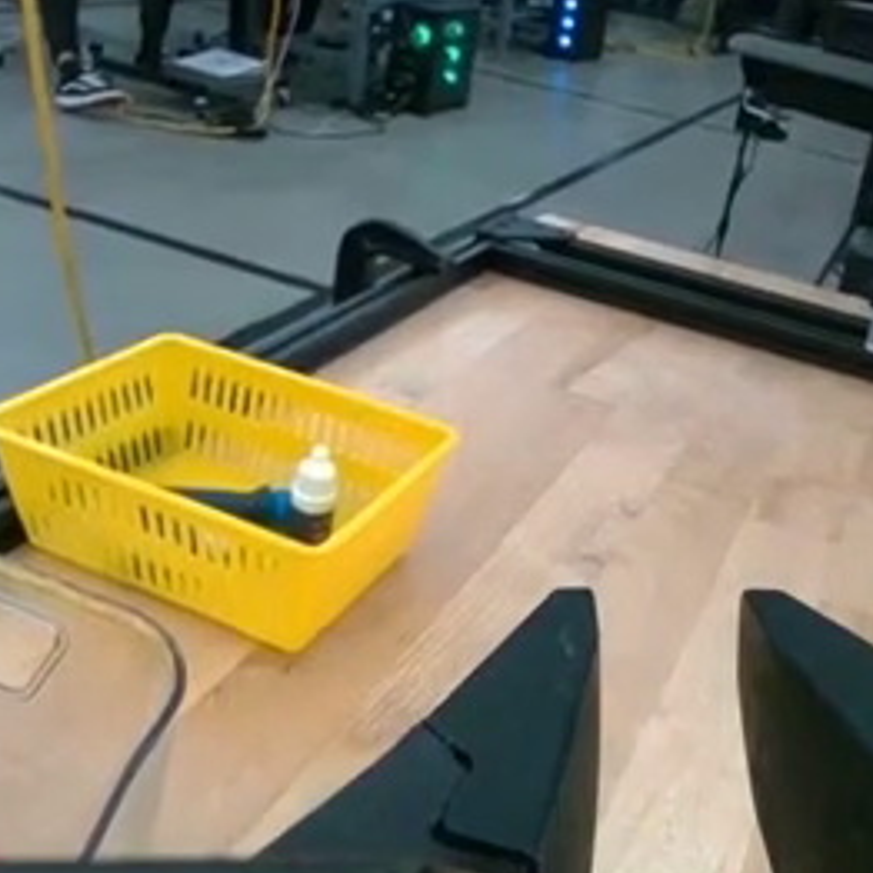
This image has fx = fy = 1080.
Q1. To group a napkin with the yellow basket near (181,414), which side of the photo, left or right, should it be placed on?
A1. Left

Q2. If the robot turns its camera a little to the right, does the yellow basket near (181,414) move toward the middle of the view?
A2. No

